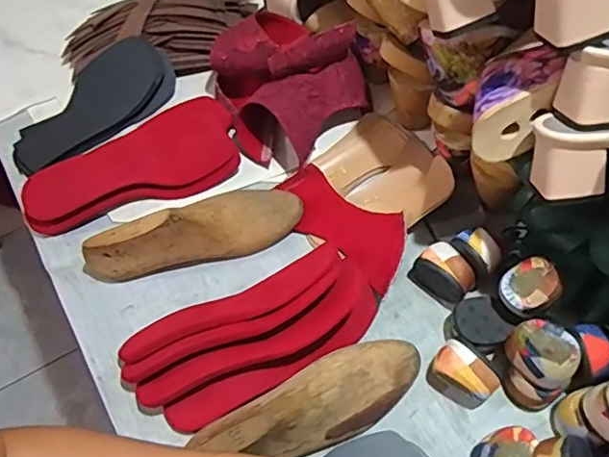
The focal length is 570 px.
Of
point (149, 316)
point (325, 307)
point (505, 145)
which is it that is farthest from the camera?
point (149, 316)

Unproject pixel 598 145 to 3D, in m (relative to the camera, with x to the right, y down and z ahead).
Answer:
(0.226, -0.064, 0.434)

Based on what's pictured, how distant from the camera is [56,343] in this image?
4.826ft

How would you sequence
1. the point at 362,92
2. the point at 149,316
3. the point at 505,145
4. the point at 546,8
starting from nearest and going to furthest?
the point at 546,8 → the point at 505,145 → the point at 149,316 → the point at 362,92

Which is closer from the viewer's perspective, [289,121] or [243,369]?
[243,369]

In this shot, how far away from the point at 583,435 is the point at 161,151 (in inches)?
20.83

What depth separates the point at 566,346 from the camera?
0.520m

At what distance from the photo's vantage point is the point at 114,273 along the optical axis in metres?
0.624

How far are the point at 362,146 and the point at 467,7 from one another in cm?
24.1

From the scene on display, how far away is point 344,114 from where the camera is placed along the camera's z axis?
28.15 inches

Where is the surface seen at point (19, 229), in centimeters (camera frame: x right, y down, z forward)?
(-78.6, 0.3, 158.2)

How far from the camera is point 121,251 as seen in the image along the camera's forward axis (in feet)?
1.975

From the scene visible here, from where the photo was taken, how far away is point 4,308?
149.3cm

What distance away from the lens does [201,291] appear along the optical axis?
2.081 feet

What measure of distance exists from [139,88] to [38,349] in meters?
1.033

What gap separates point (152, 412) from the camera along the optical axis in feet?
1.851

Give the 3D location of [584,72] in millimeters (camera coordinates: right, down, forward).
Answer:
(210, -117, 424)

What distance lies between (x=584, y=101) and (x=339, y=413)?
13.33 inches

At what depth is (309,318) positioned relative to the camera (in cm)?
56.3

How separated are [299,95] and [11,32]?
48.0cm

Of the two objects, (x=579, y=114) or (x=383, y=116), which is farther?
(x=383, y=116)

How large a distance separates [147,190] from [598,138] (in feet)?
1.576
